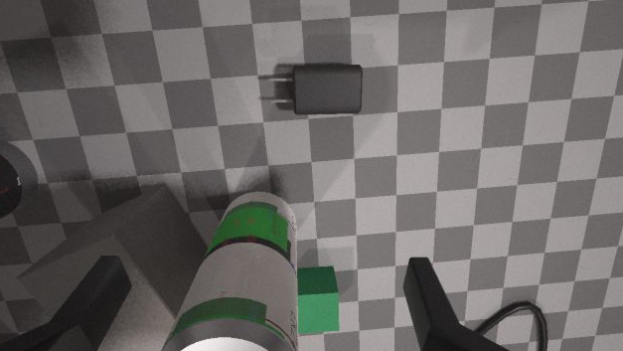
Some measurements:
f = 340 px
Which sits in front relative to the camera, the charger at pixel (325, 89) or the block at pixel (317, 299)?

The charger

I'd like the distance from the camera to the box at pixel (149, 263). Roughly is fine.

18 cm

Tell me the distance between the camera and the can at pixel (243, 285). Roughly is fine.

14 cm

